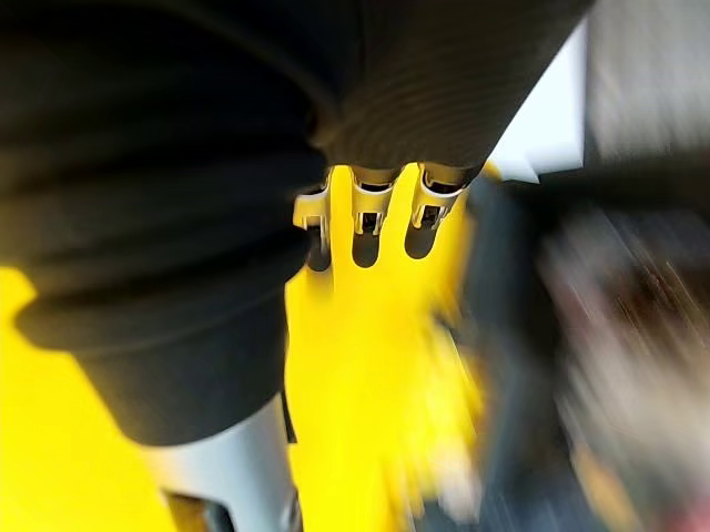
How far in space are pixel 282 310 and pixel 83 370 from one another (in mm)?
35

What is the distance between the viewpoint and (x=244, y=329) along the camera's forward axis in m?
0.061

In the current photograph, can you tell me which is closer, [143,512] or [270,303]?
[270,303]

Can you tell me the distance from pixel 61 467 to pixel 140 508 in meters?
0.041

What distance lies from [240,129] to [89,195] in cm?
2.3

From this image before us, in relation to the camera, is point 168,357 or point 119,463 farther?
point 119,463

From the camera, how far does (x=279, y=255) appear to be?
60 millimetres

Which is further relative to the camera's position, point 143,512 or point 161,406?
point 143,512

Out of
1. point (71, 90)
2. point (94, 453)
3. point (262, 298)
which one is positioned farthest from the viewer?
point (94, 453)

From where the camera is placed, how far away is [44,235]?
0.045 meters

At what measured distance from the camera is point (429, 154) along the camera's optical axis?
7.8 centimetres

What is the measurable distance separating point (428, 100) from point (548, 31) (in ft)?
0.069

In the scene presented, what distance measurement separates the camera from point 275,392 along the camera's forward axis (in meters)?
0.072

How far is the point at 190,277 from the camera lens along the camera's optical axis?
0.174 ft

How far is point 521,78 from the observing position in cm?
6.2

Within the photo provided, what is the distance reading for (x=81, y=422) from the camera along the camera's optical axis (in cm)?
15.6

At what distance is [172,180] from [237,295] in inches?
0.80

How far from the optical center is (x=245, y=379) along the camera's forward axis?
0.212 ft

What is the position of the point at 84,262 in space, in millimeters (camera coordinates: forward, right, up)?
(48, -37, 3)

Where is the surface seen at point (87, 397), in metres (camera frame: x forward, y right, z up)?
(0.158, -0.123, -0.056)

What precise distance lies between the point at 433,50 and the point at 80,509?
0.220m

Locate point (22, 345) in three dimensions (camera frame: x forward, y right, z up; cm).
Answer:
(14.6, -14.2, -2.9)

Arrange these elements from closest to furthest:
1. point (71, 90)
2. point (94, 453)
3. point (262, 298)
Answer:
1. point (71, 90)
2. point (262, 298)
3. point (94, 453)
